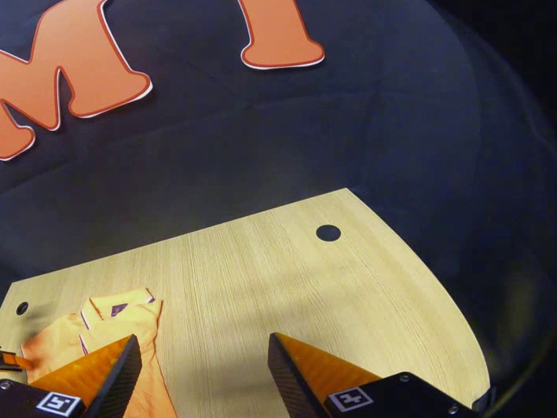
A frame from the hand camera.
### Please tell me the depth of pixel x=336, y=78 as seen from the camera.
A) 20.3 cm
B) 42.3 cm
B

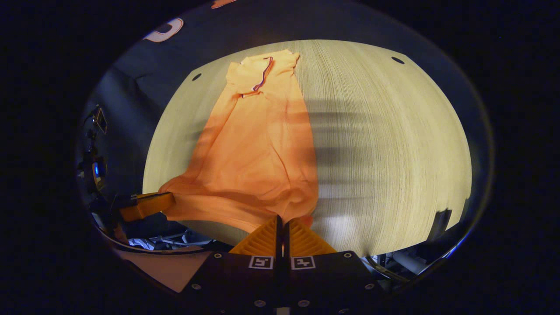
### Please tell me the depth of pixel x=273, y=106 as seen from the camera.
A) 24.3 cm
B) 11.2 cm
A

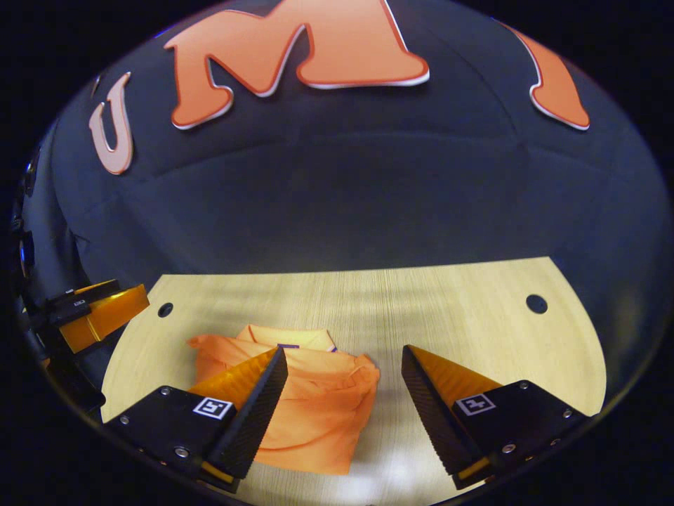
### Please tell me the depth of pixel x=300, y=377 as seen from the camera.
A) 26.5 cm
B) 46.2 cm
A

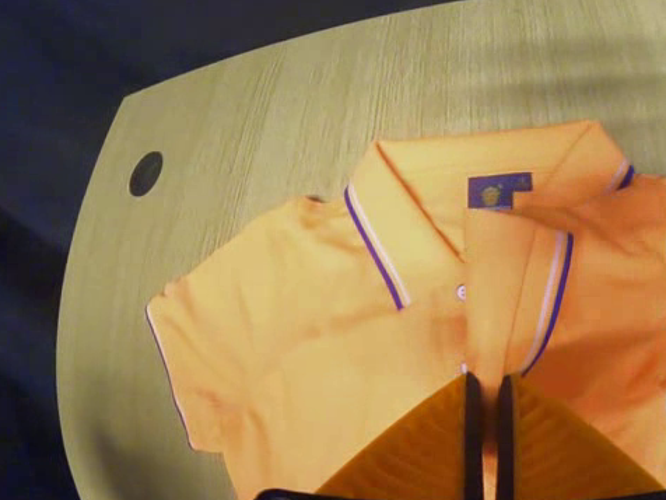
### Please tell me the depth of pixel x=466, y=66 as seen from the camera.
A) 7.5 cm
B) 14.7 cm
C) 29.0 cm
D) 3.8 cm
C

